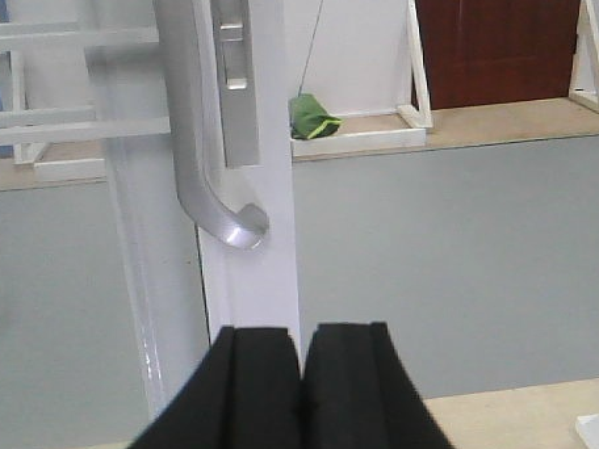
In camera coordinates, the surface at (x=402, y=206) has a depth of 234 centimetres.
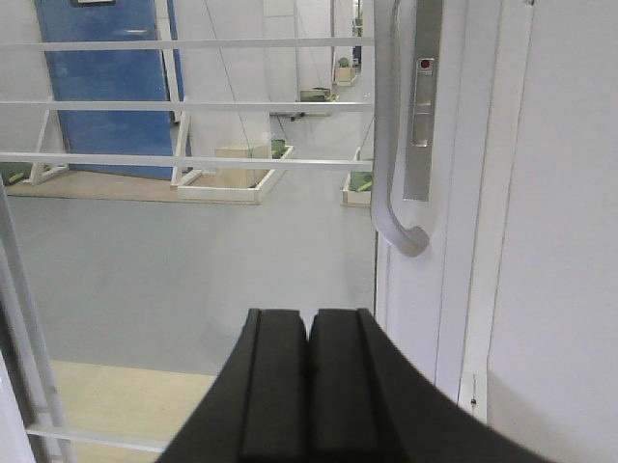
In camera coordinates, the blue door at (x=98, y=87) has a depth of 57 centimetres.
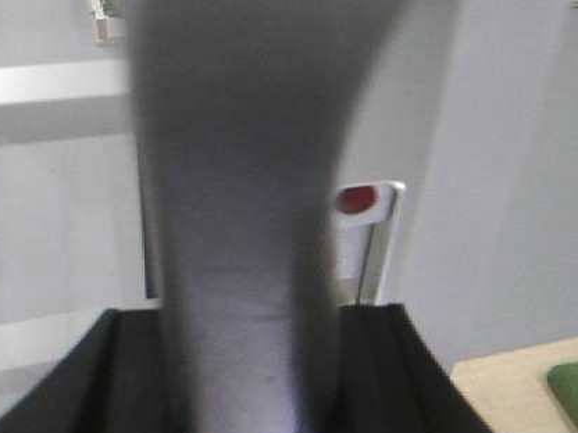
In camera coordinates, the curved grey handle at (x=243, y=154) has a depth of 7 centimetres.
